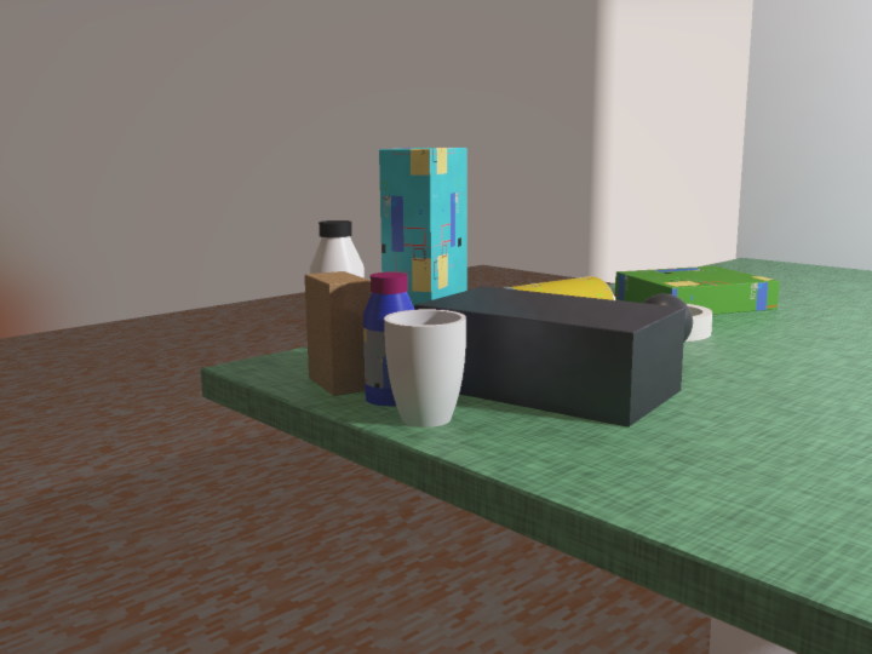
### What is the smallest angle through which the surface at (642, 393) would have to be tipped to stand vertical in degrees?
0

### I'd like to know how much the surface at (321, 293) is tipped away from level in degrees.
90

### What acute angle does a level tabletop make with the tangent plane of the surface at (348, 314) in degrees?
90

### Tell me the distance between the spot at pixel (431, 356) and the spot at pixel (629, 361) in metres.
0.144

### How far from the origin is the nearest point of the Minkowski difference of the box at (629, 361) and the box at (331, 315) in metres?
0.036

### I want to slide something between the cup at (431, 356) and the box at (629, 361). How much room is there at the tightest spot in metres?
0.037

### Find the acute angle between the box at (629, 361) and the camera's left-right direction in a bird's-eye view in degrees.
35

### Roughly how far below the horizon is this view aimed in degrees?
13

